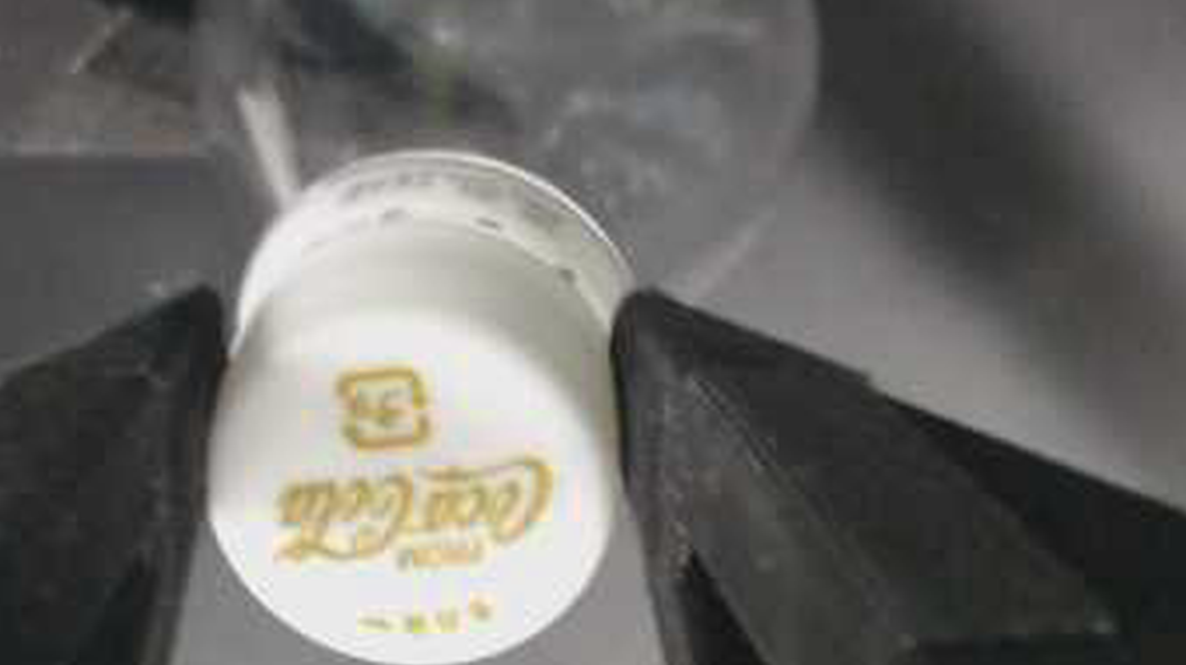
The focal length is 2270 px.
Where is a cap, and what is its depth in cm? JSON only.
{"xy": [418, 477], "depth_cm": 16.1}
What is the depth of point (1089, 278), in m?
0.35
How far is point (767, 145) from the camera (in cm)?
22.6
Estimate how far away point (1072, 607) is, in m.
0.09
